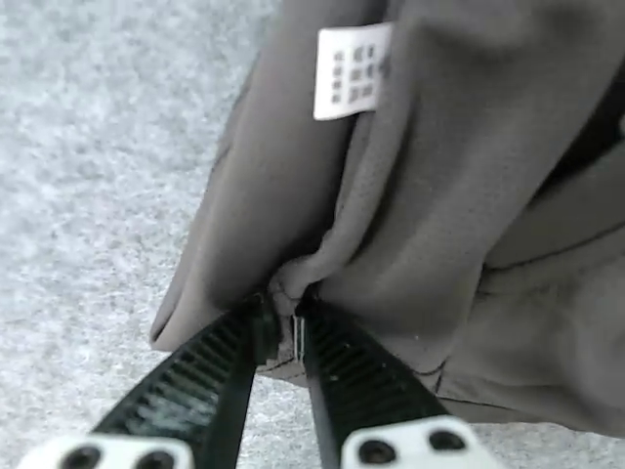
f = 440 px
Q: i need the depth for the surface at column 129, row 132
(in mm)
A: 103 mm, roughly.
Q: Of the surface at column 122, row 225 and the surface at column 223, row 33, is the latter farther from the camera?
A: no
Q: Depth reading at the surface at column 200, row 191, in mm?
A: I'd estimate 111 mm.
